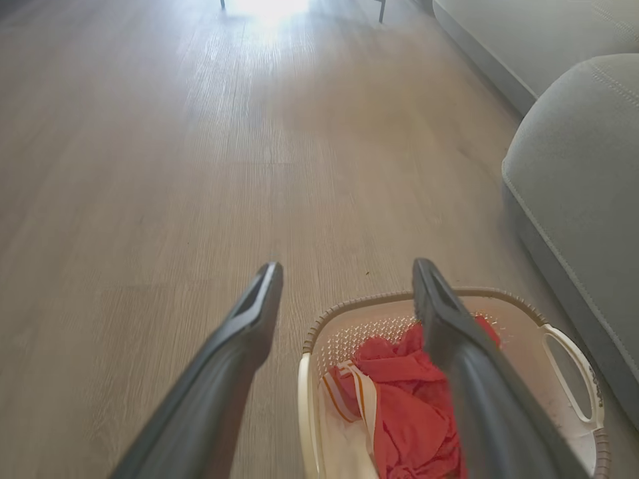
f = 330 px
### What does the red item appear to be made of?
It appears to be made of soft fabric.

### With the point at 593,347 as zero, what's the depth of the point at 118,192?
~0.301 metres

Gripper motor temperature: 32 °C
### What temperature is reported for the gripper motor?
32 °C

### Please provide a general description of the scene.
The view looks across a wood-look floor, with grey upholstered furniture along the right side and bright light reflecting off the floor at the top. In the foreground, two dark gripper fingers extend over a pale basket holding red fabric with a striped trim.

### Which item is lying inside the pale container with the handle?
A red cloth item

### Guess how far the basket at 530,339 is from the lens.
~0.381 metres

